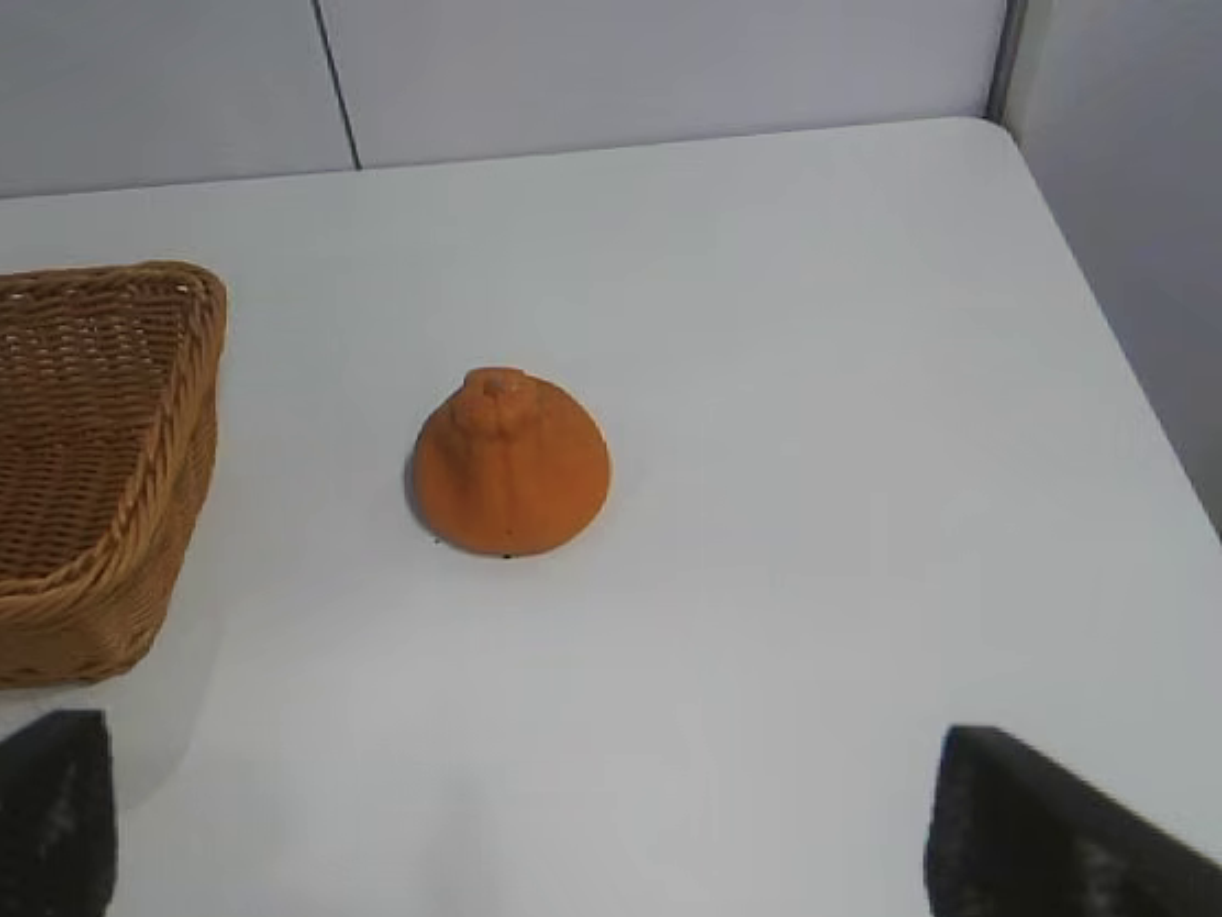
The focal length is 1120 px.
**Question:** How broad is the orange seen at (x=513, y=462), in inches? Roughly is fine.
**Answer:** 4 in

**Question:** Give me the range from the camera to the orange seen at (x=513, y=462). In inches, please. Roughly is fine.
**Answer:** 20 in

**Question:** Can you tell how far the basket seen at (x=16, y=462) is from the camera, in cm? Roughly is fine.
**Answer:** 58 cm

